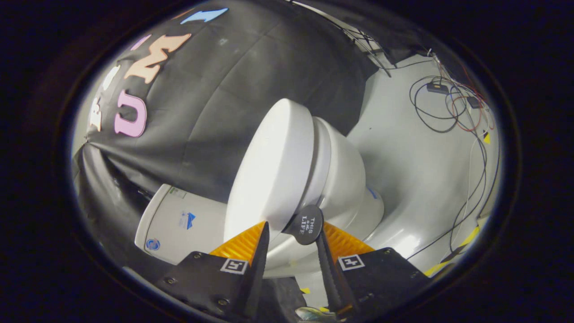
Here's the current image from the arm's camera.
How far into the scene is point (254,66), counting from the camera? Point (254,66) has a depth from the camera of 44.8 centimeters.
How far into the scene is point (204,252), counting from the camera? Point (204,252) has a depth from the camera of 29.6 centimeters.
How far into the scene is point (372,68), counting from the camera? Point (372,68) has a depth from the camera of 54.1 centimeters.
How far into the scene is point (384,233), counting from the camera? Point (384,233) has a depth from the camera of 24.9 centimeters.
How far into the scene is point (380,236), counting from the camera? Point (380,236) has a depth from the camera of 25.4 centimeters.
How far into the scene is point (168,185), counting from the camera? Point (168,185) has a depth from the camera of 42.2 centimeters.
